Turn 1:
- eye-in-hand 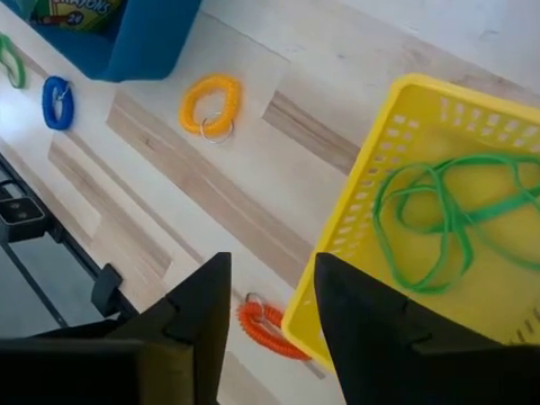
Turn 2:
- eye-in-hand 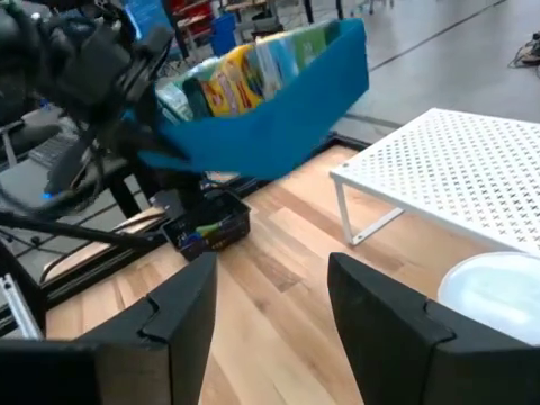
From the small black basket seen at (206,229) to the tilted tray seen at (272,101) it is 44.3 centimetres.
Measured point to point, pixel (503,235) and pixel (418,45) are 464.4 centimetres apart.
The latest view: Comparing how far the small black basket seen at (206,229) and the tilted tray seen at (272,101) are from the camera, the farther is the small black basket.
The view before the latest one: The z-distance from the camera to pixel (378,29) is 22.7 centimetres.
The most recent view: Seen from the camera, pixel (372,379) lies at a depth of 8.0 centimetres.
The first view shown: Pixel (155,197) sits 33.1 centimetres from the camera.
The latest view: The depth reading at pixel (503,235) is 35.8 centimetres.
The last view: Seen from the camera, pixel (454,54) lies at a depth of 378.9 centimetres.
